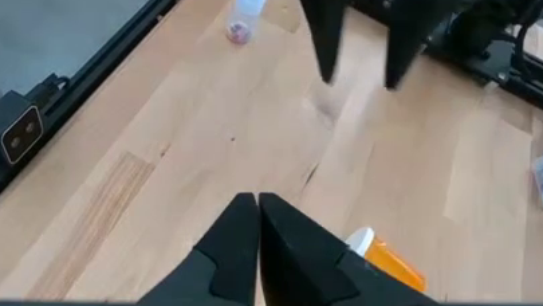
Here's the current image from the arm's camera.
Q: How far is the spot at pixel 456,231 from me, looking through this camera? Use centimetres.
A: 48.6
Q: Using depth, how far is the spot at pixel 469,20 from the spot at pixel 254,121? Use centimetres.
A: 32.6
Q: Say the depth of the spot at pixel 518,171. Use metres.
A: 0.564
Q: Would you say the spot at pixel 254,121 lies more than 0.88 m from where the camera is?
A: no
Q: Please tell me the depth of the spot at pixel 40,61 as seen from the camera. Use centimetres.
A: 135.5
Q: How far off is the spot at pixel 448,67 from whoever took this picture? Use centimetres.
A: 62.4
